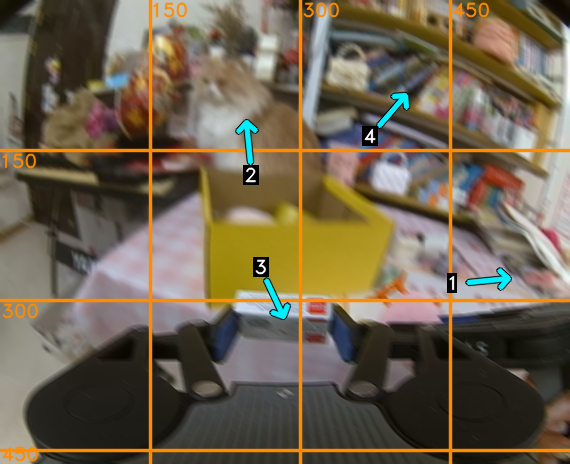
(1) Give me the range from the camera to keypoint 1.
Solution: I'd estimate 51.9cm.
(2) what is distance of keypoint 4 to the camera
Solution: About 71.2cm.
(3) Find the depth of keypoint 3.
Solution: Depth: 13.1cm.
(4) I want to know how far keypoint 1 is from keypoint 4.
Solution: About 64.0cm.
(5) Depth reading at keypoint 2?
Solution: Maybe 53.2cm.
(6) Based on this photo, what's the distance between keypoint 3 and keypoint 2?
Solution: About 51.1cm, straight-line.
